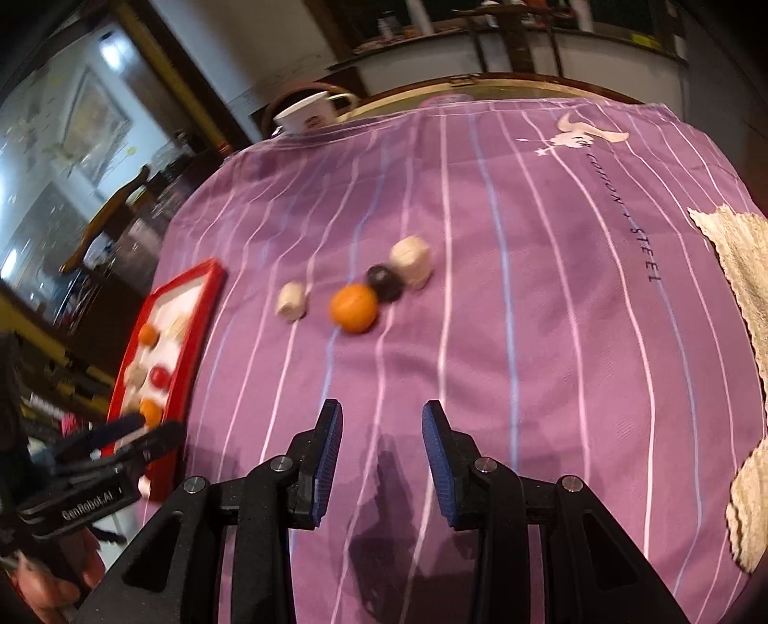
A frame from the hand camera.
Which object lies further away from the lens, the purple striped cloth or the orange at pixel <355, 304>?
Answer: The orange.
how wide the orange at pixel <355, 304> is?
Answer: About 1.3 inches.
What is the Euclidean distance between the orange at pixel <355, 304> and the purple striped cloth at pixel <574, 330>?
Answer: About 5.8 inches.
